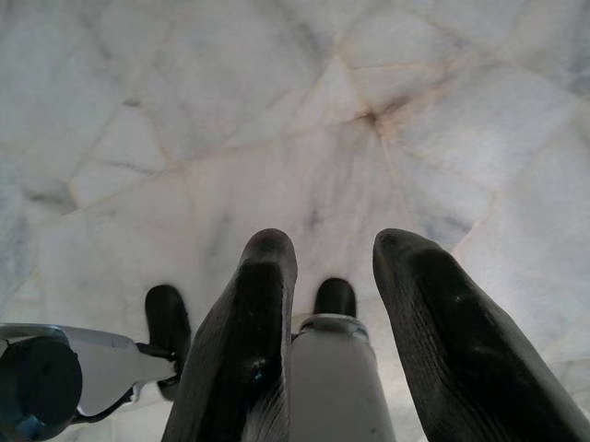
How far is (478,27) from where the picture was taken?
698 millimetres

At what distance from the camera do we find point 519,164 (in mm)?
663

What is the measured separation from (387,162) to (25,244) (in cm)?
72.1

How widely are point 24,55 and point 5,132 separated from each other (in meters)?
0.191

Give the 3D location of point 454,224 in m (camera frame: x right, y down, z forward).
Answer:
(0.281, 0.012, 0.659)

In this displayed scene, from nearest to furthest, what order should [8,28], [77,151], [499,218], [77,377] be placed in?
[77,377] → [499,218] → [77,151] → [8,28]

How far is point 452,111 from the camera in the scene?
68.2cm

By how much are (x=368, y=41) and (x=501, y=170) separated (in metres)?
0.344

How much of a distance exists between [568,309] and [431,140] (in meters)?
0.369

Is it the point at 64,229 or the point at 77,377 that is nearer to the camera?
the point at 77,377

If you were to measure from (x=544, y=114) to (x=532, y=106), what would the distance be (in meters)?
0.025

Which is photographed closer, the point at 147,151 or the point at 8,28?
the point at 147,151

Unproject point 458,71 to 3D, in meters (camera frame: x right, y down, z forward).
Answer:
(0.302, -0.272, 0.690)

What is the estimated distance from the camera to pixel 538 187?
65.6cm

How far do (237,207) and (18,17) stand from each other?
712 millimetres

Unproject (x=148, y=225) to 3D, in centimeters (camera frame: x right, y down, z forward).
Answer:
(-28.1, 1.5, 71.1)

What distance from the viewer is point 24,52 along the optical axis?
0.840 meters

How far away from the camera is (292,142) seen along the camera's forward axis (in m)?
0.701

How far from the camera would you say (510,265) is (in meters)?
0.646

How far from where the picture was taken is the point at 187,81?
0.737 meters

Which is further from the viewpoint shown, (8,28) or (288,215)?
(8,28)

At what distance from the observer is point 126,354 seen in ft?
1.531

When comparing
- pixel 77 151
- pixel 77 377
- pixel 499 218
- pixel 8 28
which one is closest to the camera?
pixel 77 377
